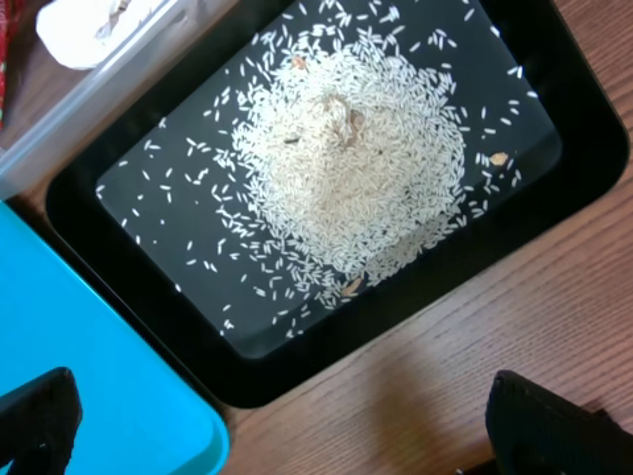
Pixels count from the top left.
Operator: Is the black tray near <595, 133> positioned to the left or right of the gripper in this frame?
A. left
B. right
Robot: B
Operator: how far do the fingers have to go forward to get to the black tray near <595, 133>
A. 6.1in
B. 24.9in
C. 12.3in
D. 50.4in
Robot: A
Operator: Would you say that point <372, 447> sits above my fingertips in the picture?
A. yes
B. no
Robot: B
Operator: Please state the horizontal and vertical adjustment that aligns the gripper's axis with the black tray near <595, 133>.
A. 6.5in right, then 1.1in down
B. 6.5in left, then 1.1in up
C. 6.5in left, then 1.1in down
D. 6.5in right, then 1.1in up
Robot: D
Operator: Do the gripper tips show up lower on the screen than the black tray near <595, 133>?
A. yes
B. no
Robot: A
